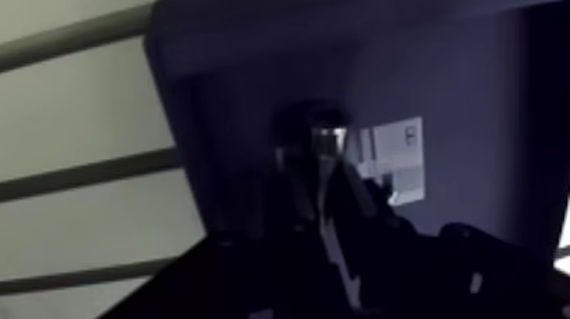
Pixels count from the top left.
1. Check: the white label @ column 394, row 154 nearer than 4.3 in to camera?
no
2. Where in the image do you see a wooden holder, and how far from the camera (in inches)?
not in view
3. From this vantage point, how far off is the spot at pixel column 249, row 34? Answer in inches.
5.0
